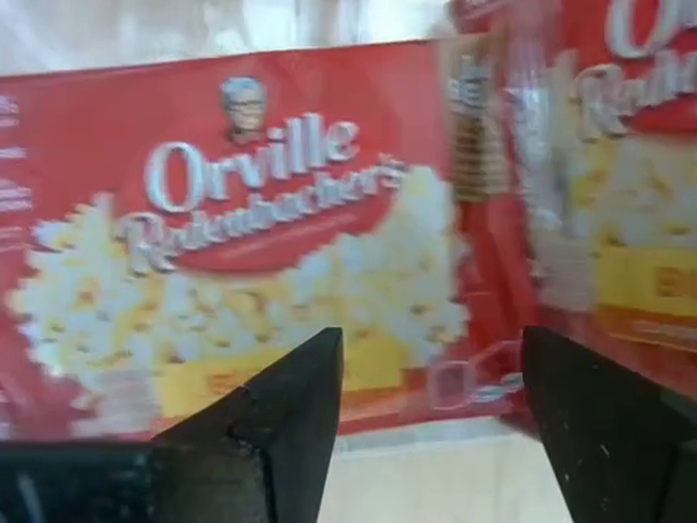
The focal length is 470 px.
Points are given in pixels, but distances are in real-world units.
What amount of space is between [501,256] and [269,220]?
0.205 feet

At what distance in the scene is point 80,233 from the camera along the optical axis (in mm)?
118

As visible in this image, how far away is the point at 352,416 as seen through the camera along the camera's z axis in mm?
127

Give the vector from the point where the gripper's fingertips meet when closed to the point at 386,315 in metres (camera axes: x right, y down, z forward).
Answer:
(-0.008, -0.004, 0.018)

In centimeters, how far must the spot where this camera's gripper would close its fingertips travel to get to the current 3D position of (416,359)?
2.1

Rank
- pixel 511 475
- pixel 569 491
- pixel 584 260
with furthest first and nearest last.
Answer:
1. pixel 511 475
2. pixel 584 260
3. pixel 569 491

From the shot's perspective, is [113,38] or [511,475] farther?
[511,475]

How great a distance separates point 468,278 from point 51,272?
0.344 feet

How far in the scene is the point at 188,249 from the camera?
121 millimetres

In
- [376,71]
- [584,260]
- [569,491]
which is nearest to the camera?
[569,491]

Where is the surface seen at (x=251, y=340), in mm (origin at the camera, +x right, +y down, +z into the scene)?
(-24, 20, 122)

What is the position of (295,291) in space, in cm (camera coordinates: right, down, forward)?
(-1.3, 0.8, 12.3)

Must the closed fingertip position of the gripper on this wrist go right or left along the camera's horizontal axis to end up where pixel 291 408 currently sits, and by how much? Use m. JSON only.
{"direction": "left", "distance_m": 0.027}

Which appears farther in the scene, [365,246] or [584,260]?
[365,246]

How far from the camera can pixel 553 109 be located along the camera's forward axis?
10.7cm

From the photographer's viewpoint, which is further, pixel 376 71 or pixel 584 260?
pixel 376 71

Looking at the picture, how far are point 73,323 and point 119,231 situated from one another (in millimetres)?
25

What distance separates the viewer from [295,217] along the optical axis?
12.3 centimetres

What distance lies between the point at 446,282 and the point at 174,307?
2.78 inches

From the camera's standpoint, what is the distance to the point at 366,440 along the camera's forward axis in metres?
0.15

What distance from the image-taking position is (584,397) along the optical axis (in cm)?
7.5

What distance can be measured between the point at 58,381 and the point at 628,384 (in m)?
0.12

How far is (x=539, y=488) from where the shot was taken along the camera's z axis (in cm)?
16.1

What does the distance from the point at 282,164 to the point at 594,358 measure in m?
0.09

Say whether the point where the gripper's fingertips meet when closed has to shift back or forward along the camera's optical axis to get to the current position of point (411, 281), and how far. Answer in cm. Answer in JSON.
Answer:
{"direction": "forward", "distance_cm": 1.9}

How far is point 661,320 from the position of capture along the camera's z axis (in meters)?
0.09

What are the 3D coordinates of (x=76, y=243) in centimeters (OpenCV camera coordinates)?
(-6.5, -0.4, 11.8)
